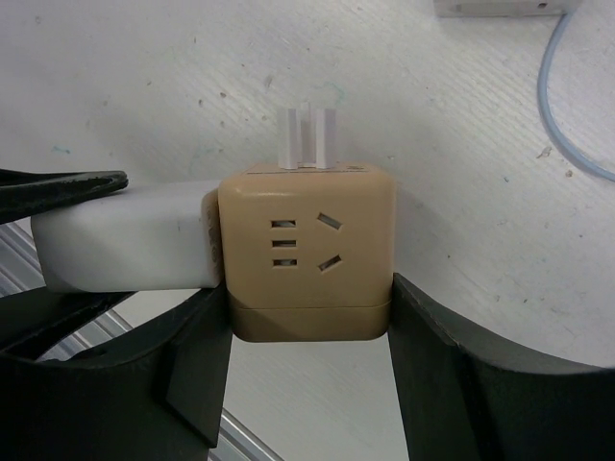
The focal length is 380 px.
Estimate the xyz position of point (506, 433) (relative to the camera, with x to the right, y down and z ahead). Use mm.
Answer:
(31, 32, 61)

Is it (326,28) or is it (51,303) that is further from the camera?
(326,28)

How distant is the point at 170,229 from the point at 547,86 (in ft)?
0.565

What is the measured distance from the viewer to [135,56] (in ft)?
0.731

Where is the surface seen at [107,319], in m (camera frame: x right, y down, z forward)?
(-0.161, 0.064, 0.290)

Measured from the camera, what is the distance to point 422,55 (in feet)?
0.592

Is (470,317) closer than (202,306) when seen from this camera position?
No

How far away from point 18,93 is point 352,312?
0.279 m

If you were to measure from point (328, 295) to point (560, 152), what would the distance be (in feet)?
0.447

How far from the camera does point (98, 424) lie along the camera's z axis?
58 mm

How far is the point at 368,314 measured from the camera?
0.126 meters

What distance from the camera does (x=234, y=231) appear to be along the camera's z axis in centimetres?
11.7

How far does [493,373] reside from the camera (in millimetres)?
60

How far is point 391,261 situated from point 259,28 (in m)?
0.149

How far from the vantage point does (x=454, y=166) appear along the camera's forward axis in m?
0.191

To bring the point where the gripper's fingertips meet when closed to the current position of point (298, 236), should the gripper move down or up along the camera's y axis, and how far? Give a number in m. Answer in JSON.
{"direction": "up", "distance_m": 0.018}

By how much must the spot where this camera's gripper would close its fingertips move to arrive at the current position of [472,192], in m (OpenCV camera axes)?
(0.081, -0.040, 0.043)

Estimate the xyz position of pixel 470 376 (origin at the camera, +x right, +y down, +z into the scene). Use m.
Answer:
(0.028, 0.026, 0.069)

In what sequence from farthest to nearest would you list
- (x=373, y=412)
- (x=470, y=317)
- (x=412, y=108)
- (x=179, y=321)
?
(x=373, y=412), (x=470, y=317), (x=412, y=108), (x=179, y=321)

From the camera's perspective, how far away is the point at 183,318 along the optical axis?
96mm

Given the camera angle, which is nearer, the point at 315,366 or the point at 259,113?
the point at 259,113

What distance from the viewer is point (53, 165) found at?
265 mm

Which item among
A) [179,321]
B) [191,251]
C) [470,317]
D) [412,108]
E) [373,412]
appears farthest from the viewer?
[373,412]

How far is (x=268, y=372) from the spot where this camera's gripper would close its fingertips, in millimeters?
141

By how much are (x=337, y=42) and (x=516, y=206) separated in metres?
0.122

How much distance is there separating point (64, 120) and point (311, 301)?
0.231m

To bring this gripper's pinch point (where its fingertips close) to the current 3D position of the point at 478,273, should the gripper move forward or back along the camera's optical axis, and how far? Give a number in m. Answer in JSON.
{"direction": "forward", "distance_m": 0.053}
